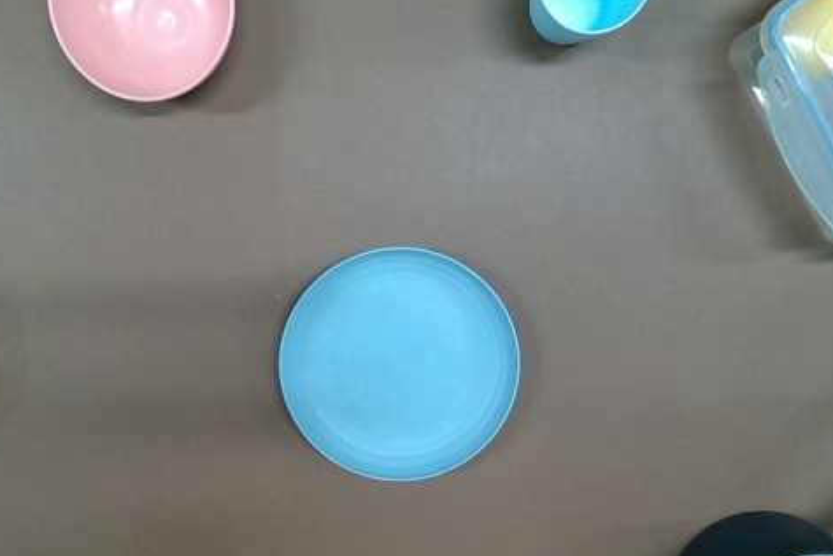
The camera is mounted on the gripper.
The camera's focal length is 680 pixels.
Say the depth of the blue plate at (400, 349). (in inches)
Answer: 22.7 in
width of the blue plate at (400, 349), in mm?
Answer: 201 mm
